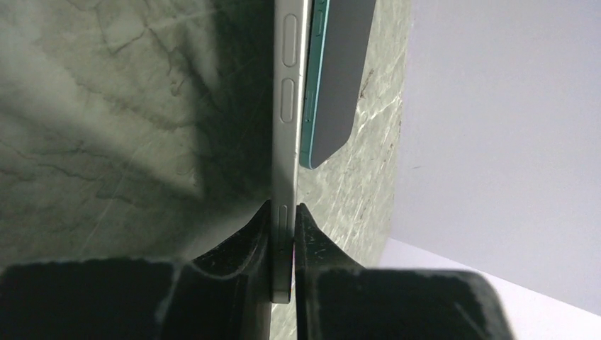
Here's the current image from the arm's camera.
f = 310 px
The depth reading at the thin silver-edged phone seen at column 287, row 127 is 9.0 cm.
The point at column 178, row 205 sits 10.7 cm from the camera.
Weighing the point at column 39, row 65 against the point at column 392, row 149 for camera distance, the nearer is the point at column 39, row 65.
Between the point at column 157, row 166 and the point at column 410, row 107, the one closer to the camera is the point at column 157, row 166.
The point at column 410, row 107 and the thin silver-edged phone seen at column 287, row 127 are 42.7 cm apart.
